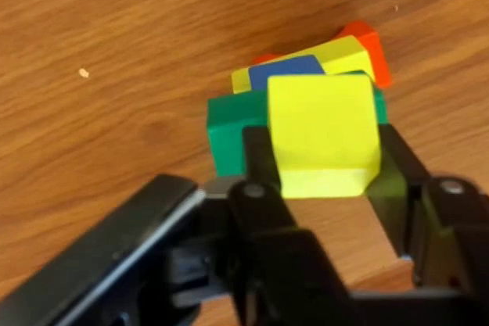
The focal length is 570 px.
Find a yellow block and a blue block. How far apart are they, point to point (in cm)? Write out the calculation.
Yellow block: at (321, 105), depth ~ 16.1 cm
Blue block: at (296, 62), depth ~ 23.9 cm
Difference in the image plane ~ 1.8 cm
Depth difference = 23.9 - 16.1 = 7.8 cm
Straight-line distance = sqrt(difference in the image plane**2 + depth difference**2) = sqrt(1.8**2 + 7.8**2) = 8.0 cm
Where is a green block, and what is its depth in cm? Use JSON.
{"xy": [238, 111], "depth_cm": 20.0}
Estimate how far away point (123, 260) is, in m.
0.101
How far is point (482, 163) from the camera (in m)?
0.325
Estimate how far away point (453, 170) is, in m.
0.326
